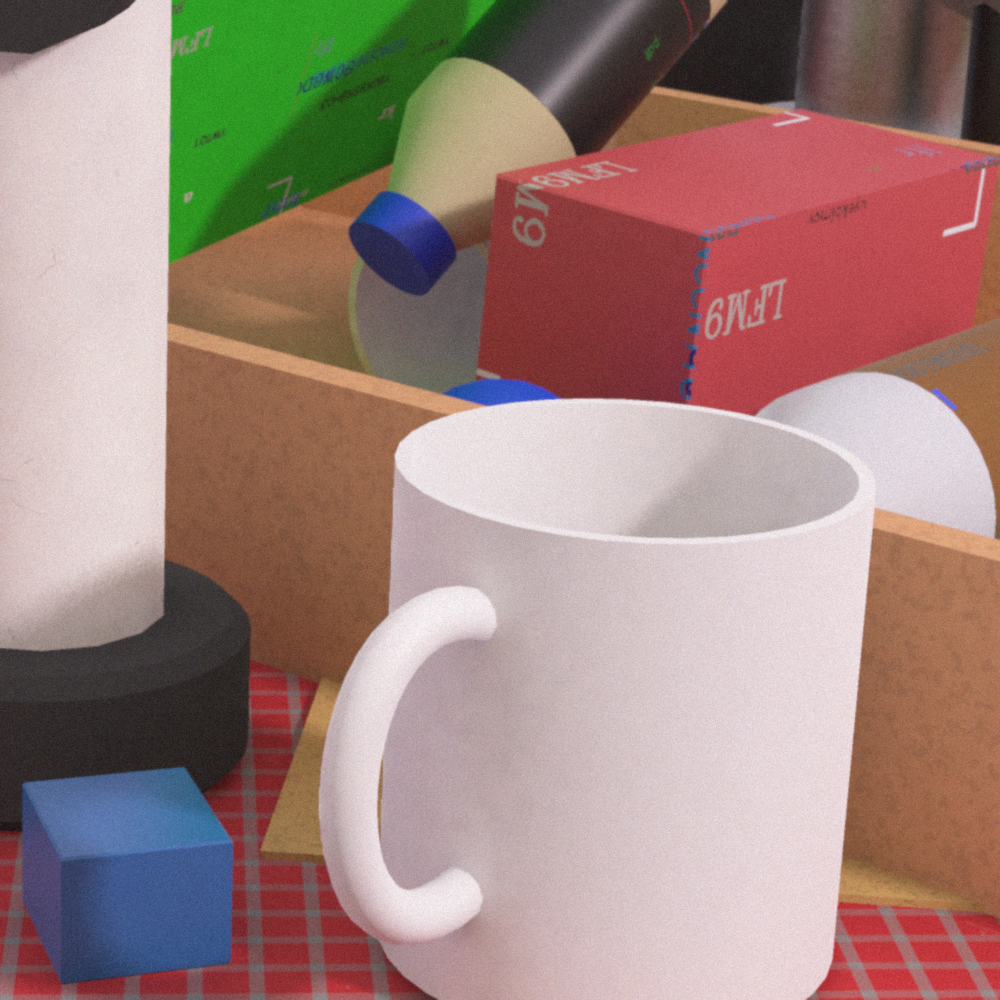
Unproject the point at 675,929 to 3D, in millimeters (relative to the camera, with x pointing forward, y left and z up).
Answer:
(518, -32, -78)

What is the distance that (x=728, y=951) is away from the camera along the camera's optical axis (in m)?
0.524

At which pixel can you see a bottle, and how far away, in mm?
(513, 118), 831 mm

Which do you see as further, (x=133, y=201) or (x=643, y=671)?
(x=133, y=201)

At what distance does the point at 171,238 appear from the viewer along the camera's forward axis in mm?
897

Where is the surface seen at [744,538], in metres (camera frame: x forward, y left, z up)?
(0.499, -0.043, -0.007)

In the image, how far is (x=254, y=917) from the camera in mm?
569

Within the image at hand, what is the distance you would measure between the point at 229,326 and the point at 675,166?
0.234 meters

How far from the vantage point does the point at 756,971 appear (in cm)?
52.9

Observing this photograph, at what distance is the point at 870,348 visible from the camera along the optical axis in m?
0.832

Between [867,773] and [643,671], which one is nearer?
[643,671]

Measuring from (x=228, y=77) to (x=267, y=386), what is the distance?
0.212 metres

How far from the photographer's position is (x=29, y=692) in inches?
23.21

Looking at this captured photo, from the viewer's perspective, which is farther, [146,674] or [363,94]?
[363,94]

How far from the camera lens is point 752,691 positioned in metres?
0.508

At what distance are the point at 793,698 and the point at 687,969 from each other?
54 millimetres

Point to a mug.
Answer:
(606, 706)

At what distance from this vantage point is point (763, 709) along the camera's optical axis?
0.511 meters

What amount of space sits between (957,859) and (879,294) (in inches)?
10.78
